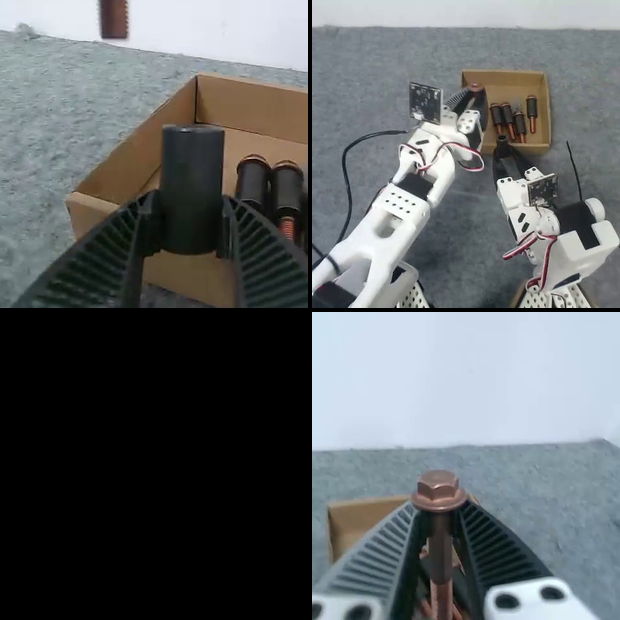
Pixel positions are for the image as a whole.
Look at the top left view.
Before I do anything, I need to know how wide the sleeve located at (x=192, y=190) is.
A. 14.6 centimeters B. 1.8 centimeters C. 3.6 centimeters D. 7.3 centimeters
B.
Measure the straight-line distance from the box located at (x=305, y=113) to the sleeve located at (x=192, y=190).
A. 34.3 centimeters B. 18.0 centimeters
B.
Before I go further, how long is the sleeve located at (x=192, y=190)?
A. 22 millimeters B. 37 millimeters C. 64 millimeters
B.
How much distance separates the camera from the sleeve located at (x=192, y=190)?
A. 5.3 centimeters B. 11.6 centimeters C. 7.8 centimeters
B.
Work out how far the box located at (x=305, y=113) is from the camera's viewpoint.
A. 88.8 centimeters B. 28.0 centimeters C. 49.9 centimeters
B.
